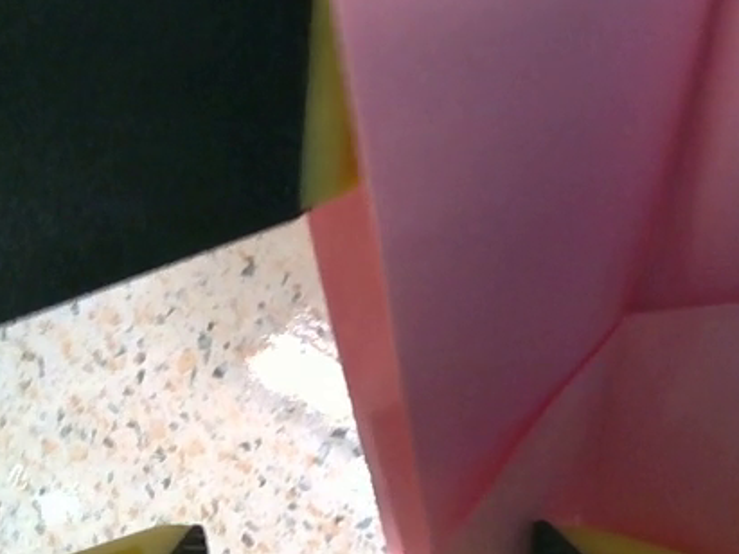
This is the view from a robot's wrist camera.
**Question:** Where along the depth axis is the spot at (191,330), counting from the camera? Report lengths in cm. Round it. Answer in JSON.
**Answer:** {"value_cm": 13}

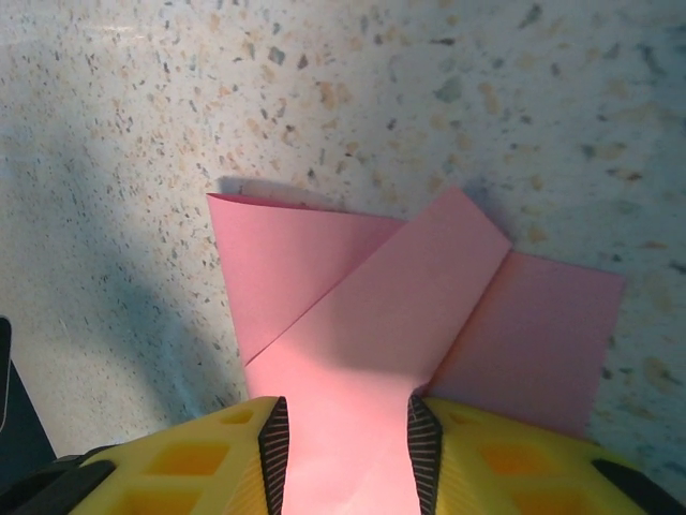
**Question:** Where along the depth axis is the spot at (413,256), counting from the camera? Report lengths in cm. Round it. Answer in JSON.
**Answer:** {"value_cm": 8}

